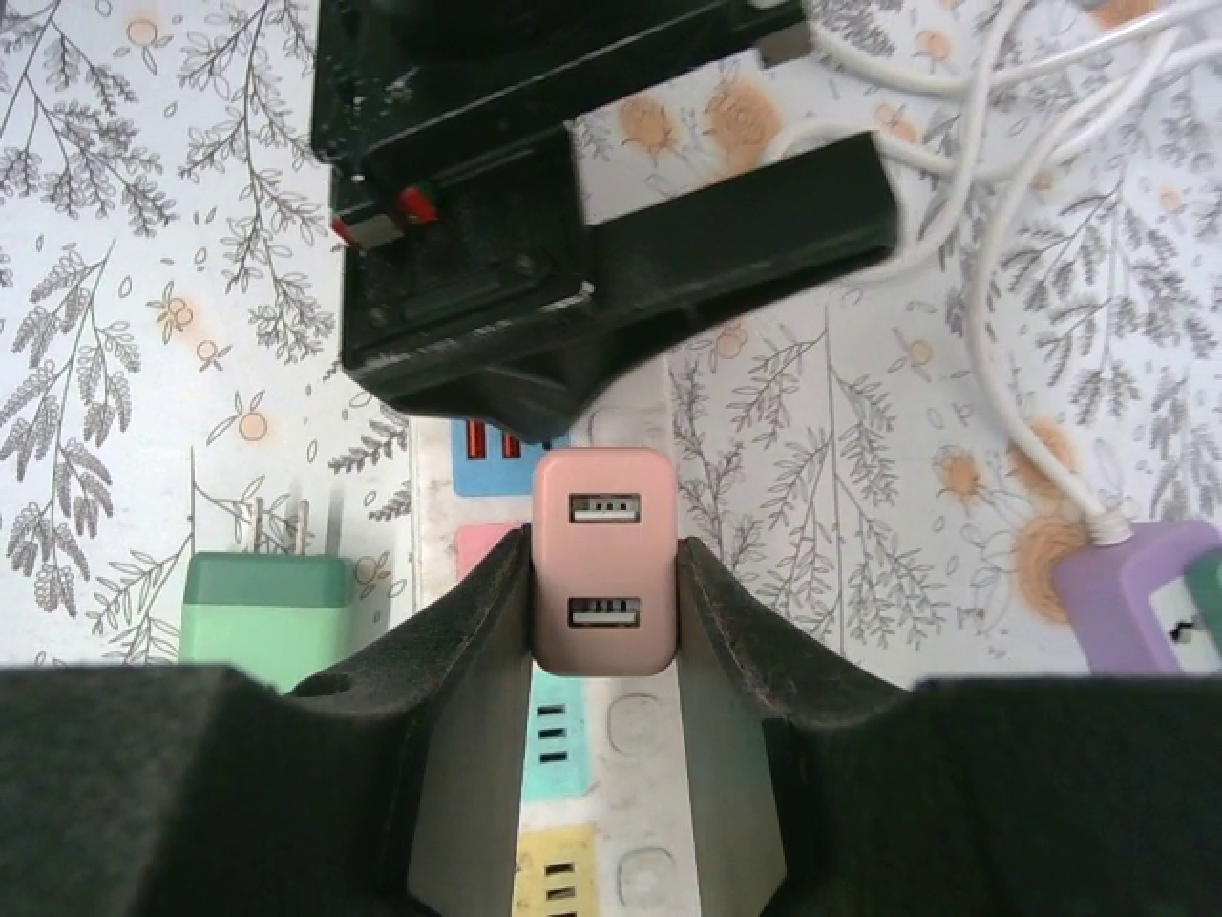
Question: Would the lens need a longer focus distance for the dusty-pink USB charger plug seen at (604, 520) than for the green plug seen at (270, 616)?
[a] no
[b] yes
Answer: a

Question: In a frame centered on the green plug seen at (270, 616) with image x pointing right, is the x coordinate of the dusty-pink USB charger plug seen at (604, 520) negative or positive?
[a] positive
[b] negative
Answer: a

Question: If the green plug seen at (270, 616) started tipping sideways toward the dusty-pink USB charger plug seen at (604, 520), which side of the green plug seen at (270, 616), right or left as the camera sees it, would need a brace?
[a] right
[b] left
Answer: a

